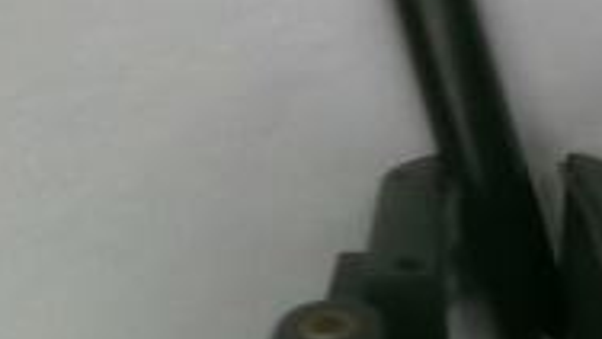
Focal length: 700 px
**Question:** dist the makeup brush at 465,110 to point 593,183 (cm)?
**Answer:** roughly 1.9 centimeters

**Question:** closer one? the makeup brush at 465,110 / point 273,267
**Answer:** the makeup brush at 465,110

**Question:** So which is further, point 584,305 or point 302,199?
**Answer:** Looks like point 302,199.

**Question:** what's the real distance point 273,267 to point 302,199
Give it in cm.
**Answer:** About 1.2 centimeters, straight-line.

